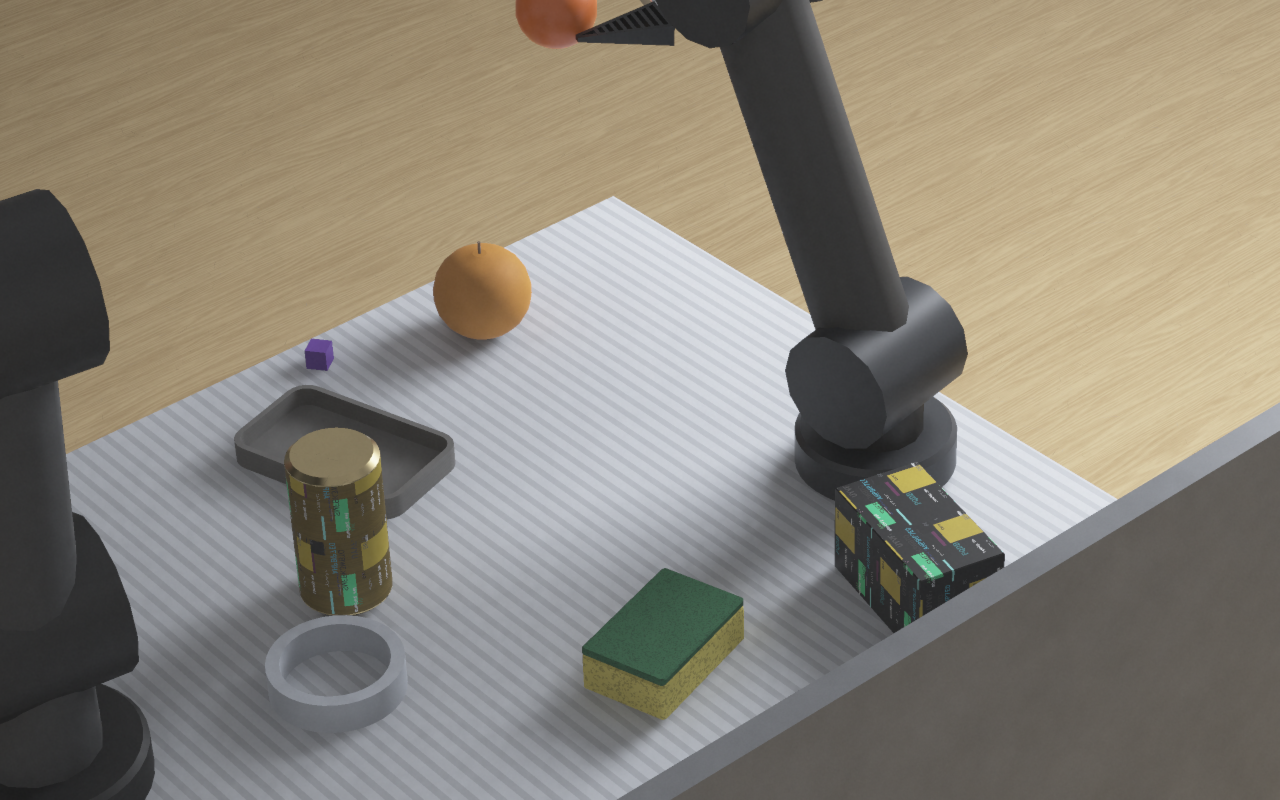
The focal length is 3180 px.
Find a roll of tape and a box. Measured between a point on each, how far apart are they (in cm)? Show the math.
Roll of tape: pixel (342, 706), depth ≈ 212.2 cm
Box: pixel (908, 544), depth ≈ 216.7 cm
Offset in the image plane ≈ 39.6 cm
Depth offset = 216.7 - 212.2 = 4.5 cm
Distance = sqrt(offset in the image plane^2 + depth offset^2) = sqrt(39.6^2 + 4.5^2) = 39.9 cm
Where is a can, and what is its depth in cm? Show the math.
Location: (338, 521)
Edge pixels: (329, 428), (347, 614)
Size in the image = sqrt((347 - 329)^2 + (614 - 428)^2) = 187 px
Physical size ≈ 13.3 cm
Distance from the camera = focal length * physical size / size in the image = 3180 * 13.3 / 187 = 226.2 cm
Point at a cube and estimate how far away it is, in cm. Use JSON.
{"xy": [319, 354], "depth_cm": 247.4}
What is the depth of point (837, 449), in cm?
231.8
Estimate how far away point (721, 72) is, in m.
4.295
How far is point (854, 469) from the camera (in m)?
2.299
